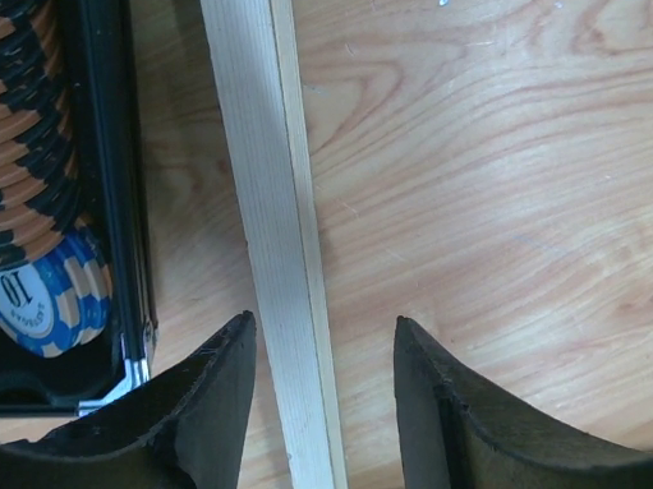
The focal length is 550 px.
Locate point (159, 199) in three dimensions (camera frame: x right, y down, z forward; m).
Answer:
(-0.049, -0.013, 0.163)

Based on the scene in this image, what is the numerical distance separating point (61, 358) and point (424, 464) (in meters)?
0.101

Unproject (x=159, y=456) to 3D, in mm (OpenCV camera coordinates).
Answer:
(-19, 25, 63)

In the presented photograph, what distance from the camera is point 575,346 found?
0.208 meters

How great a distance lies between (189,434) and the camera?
2.94 inches

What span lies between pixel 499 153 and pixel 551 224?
1.30 inches

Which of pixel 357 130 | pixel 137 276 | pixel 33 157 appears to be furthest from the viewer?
pixel 357 130

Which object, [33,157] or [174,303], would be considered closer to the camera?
[33,157]

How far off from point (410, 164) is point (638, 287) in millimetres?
101

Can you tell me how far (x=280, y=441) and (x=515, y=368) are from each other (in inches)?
3.77

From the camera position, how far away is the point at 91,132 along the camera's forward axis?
0.406 ft

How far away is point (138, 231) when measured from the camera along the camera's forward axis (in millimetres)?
139

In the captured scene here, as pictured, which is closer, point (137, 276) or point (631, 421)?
point (137, 276)

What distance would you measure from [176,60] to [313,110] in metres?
0.038

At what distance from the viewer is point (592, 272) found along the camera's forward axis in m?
0.192

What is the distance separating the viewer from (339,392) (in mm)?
206

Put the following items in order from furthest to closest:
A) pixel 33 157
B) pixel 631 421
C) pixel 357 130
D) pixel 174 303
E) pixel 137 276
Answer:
pixel 631 421
pixel 174 303
pixel 357 130
pixel 137 276
pixel 33 157

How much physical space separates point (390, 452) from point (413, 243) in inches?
3.83

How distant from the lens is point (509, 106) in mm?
161

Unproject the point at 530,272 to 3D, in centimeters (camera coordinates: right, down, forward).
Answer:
(7.0, 1.0, 19.0)

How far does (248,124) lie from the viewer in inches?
5.66

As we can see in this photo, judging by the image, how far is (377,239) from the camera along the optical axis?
0.581 ft

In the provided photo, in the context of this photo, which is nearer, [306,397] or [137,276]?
[137,276]
